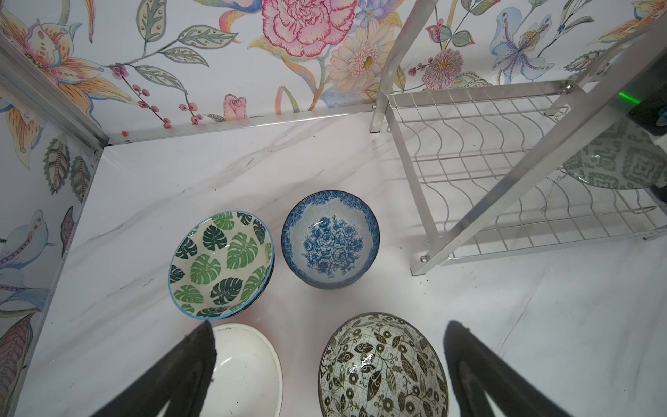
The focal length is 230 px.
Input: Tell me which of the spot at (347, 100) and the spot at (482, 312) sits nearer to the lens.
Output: I'd say the spot at (482, 312).
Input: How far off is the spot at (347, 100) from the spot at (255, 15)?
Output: Roughly 0.220 m.
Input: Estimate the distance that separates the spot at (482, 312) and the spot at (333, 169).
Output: That's roughly 0.295 m.
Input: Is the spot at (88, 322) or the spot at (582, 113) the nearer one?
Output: Looks like the spot at (582, 113).
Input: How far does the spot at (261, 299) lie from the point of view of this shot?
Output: I'd say 0.314 m.
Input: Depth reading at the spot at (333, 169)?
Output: I'd estimate 0.415 m.
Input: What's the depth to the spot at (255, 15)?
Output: It's about 0.364 m away.
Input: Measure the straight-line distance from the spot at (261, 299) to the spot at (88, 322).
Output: My estimate is 0.218 m.
